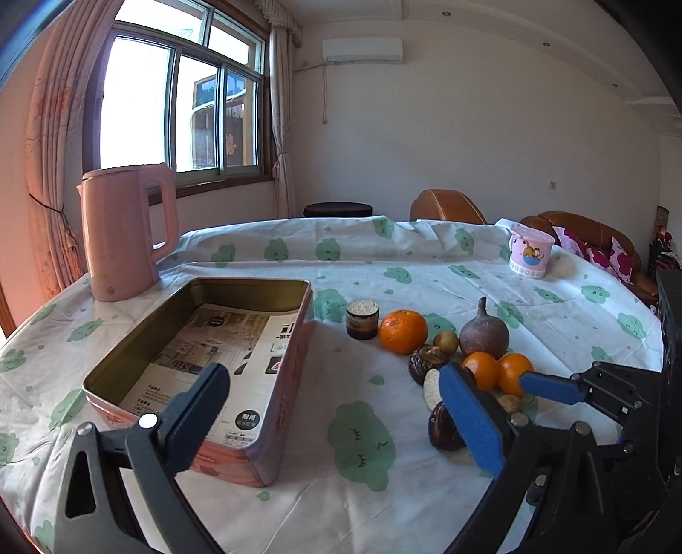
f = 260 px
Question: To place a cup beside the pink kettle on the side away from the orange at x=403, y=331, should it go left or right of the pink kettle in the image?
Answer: left

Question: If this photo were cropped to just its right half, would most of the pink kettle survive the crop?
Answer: no

